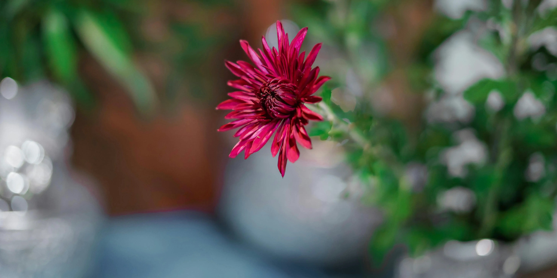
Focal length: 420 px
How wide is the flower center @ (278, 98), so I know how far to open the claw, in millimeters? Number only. 17
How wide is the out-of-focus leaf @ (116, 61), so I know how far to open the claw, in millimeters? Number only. 22
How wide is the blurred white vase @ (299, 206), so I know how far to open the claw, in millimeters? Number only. 148
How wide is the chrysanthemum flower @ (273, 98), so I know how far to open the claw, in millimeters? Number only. 59
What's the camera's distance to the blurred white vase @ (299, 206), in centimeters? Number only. 39.8
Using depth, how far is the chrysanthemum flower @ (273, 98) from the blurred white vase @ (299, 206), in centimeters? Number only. 23.5
